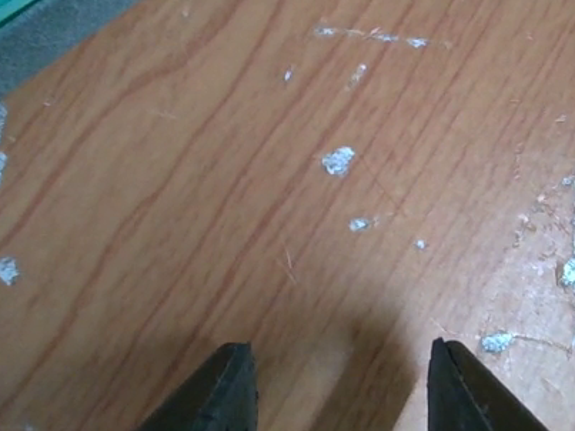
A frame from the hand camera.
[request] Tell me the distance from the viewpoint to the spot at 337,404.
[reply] Around 4.1 in.
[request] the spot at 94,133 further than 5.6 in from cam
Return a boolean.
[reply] false
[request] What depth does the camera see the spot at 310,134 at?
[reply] Close to 4.0 in.
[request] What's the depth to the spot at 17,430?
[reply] Looks like 3.9 in.
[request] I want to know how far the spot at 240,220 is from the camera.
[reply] Roughly 4.0 in.
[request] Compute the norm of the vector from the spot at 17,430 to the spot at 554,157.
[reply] Just about 4.3 in.
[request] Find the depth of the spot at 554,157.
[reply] Somewhere near 4.2 in.
